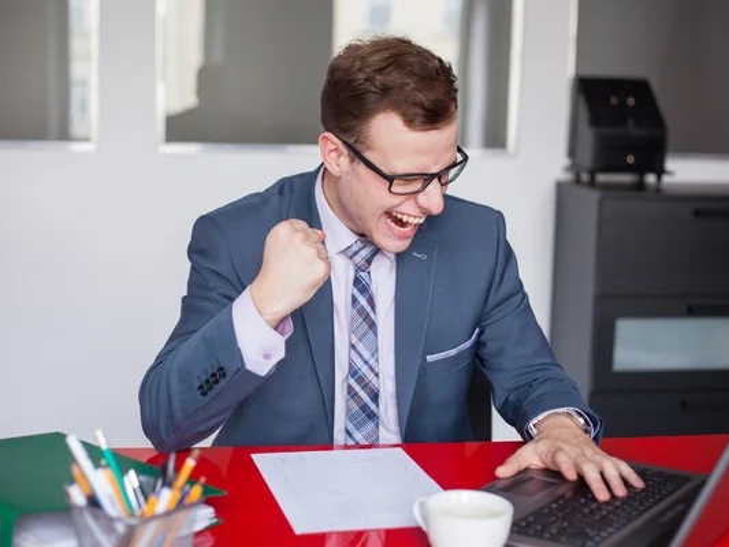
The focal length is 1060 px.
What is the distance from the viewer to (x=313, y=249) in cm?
171

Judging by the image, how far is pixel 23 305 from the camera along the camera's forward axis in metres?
3.56

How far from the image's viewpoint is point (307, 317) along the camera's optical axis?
1.94m

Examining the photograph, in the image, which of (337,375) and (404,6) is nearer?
(337,375)

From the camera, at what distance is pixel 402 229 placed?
76.2 inches

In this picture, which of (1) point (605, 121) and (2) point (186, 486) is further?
(1) point (605, 121)

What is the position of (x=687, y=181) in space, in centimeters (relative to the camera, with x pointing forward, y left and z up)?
(400, -122, 35)

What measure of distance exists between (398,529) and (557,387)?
0.63 metres

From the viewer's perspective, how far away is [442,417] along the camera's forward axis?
6.60 ft

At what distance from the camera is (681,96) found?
3.94m

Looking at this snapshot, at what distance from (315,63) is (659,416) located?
1.69 m

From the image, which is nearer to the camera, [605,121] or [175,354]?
[175,354]

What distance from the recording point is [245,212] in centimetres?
202

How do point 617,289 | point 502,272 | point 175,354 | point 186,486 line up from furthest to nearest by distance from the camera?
point 617,289
point 502,272
point 175,354
point 186,486

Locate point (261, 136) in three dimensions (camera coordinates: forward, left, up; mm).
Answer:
(3665, 355, 475)

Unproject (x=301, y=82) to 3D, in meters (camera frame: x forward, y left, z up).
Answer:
(3.66, 0.22, 0.66)

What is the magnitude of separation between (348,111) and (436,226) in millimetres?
322

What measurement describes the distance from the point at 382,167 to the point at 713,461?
74 cm

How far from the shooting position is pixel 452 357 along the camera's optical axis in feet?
6.57

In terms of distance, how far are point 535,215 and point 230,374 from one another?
2.37 meters

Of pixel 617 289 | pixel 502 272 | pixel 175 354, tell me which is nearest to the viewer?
pixel 175 354

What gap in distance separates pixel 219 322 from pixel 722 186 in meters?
2.67

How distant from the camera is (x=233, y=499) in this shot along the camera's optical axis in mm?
1434
